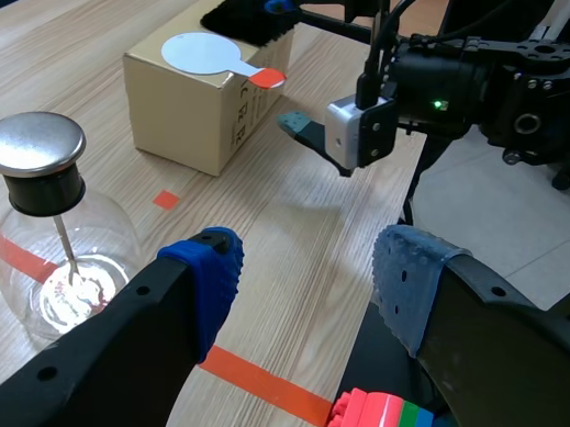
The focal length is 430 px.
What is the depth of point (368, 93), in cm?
25.3
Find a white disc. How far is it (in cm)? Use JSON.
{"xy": [202, 54], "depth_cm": 38.1}
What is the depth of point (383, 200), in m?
0.442
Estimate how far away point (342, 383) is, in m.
0.333
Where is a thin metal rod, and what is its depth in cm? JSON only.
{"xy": [56, 218], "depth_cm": 24.4}
